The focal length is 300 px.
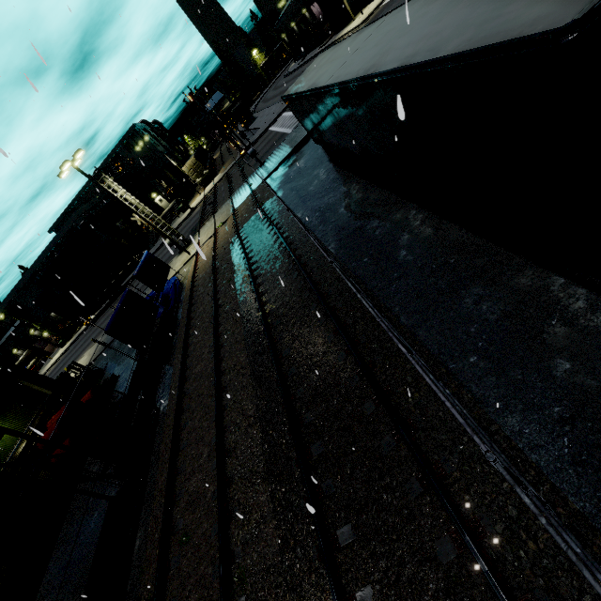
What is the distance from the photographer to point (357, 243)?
1019 centimetres

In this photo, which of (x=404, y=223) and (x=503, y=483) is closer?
(x=503, y=483)

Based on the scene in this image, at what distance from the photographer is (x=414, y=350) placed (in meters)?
6.04

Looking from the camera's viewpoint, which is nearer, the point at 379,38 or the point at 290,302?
the point at 379,38

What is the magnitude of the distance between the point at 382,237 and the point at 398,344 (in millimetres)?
6455

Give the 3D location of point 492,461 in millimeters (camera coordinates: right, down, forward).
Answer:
(1583, 1327, 2477)

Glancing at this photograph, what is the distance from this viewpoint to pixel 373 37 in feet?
26.4

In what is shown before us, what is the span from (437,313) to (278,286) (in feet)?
20.1

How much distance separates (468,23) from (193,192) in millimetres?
56710

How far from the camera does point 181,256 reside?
90.7 feet

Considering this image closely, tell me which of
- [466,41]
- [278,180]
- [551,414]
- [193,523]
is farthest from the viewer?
[278,180]

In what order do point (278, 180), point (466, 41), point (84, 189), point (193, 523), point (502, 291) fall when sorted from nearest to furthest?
point (466, 41)
point (502, 291)
point (193, 523)
point (278, 180)
point (84, 189)

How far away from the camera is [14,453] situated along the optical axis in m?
14.9

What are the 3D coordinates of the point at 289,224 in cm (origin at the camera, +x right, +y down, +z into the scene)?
(-51, -360, 1430)

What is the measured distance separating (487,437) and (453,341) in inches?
78.9

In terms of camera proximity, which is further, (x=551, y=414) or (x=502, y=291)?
(x=502, y=291)

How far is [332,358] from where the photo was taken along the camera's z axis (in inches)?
287

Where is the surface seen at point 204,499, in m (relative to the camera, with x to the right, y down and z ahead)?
(-2.39, 4.93, 7.46)

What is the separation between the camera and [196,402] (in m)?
10.5

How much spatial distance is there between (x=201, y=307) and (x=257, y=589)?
12.4 m

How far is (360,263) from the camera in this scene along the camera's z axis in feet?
30.8

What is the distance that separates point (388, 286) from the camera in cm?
799

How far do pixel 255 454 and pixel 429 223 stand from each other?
7614 millimetres
